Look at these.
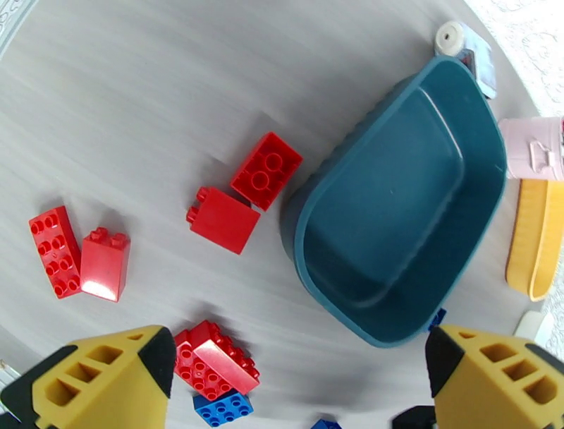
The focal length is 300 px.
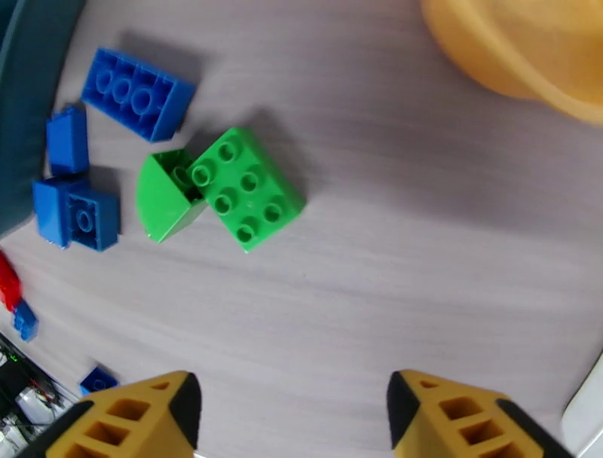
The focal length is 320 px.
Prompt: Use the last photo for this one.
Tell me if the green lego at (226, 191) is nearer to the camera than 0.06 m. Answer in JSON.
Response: {"answer": false}

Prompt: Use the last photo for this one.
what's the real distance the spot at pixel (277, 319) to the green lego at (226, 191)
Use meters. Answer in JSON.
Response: {"answer_m": 0.079}

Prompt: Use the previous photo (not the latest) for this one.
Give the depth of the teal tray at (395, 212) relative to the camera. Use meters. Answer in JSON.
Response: {"answer_m": 0.278}

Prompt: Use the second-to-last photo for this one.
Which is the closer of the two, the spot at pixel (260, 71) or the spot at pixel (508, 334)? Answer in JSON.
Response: {"answer": "spot at pixel (260, 71)"}

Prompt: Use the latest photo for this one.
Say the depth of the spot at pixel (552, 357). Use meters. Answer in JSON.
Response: {"answer_m": 0.146}

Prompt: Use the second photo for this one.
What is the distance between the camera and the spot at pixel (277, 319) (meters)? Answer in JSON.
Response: {"answer_m": 0.172}

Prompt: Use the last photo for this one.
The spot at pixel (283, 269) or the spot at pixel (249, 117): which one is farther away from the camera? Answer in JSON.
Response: {"answer": "spot at pixel (283, 269)"}

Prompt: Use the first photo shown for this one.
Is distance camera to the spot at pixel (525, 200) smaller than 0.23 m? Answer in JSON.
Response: {"answer": false}

